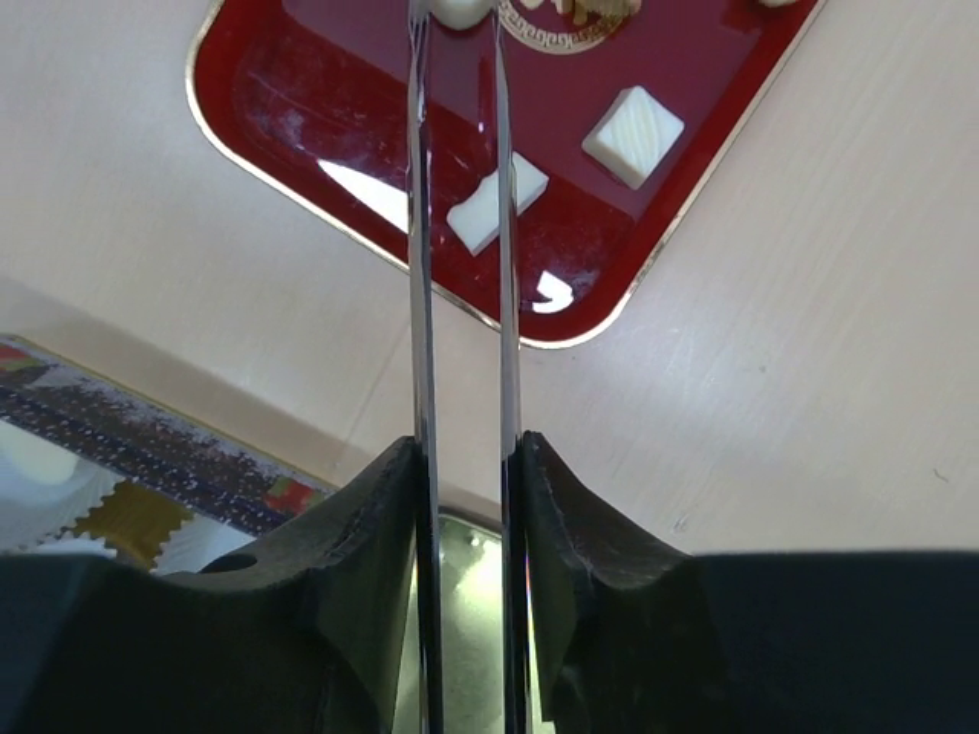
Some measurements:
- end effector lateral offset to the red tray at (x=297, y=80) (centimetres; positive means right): -6
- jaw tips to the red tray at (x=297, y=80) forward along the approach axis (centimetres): 13
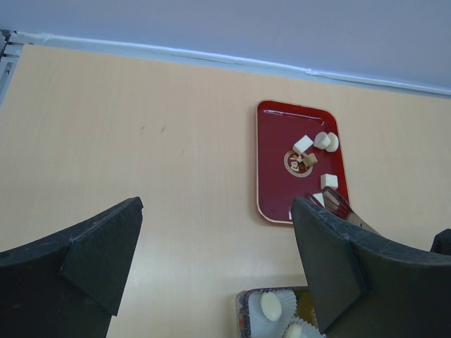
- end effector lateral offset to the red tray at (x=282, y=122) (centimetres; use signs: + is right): 11
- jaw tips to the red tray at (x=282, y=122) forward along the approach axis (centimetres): 33
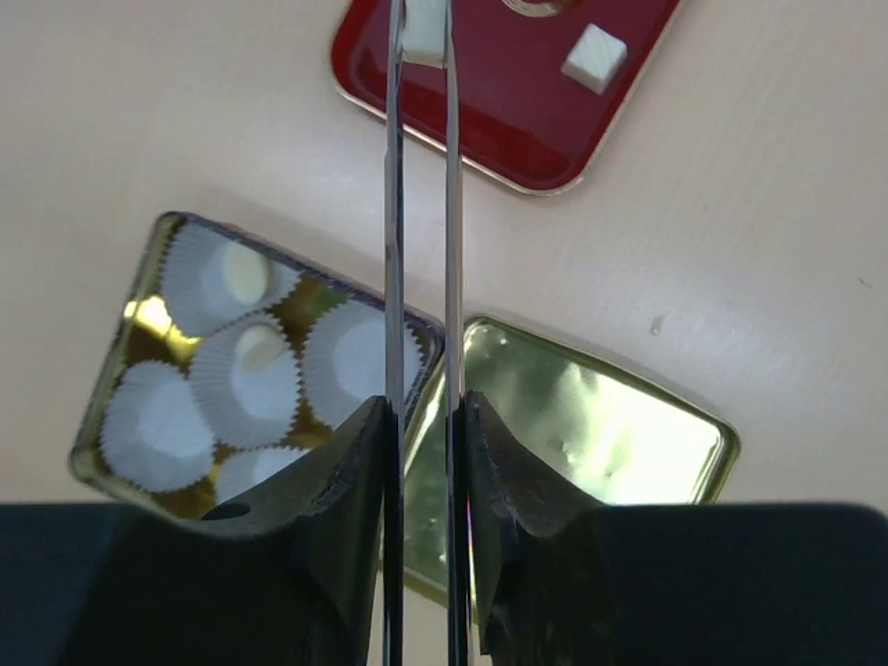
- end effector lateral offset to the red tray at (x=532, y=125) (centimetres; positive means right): 6
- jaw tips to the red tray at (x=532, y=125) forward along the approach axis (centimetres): 22
